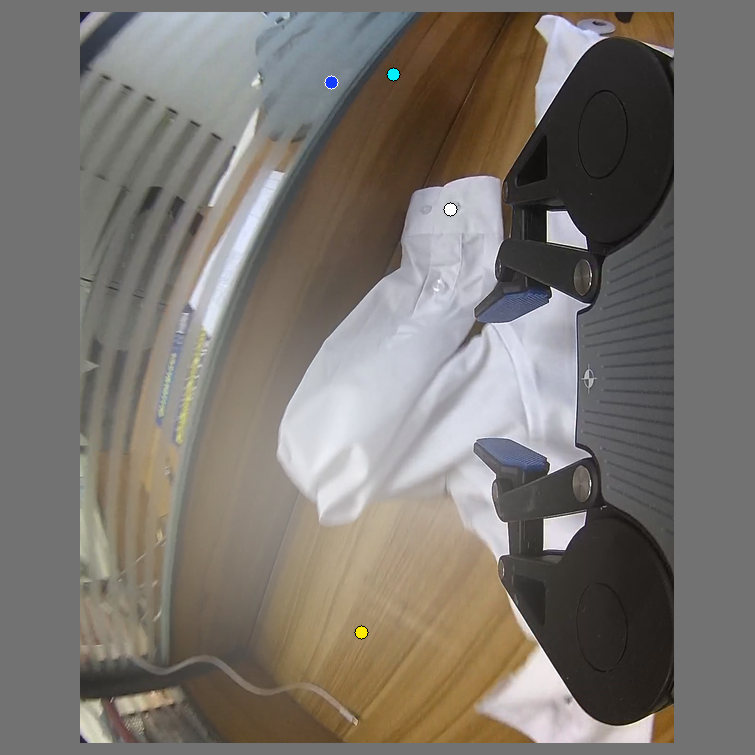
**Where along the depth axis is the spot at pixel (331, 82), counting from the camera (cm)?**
approximately 22.0 centimetres

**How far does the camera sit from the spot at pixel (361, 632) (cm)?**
approximately 27.3 centimetres

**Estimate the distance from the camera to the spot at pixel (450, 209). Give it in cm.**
approximately 25.6 centimetres

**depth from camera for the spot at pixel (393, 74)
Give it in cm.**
approximately 23.8 centimetres

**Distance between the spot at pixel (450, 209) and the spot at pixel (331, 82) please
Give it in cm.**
approximately 15.9 centimetres

